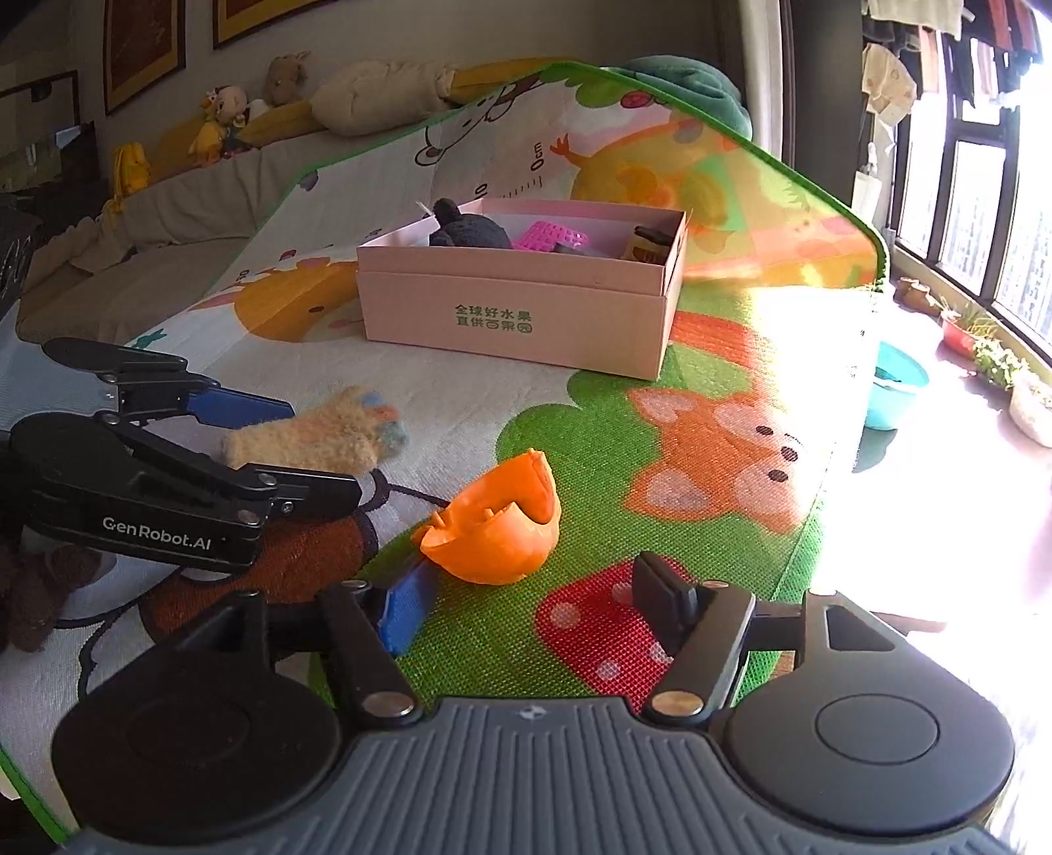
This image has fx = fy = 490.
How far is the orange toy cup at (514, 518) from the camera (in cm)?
13.4
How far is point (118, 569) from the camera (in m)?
0.158
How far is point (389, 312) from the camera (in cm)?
30.5
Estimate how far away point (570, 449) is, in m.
0.226
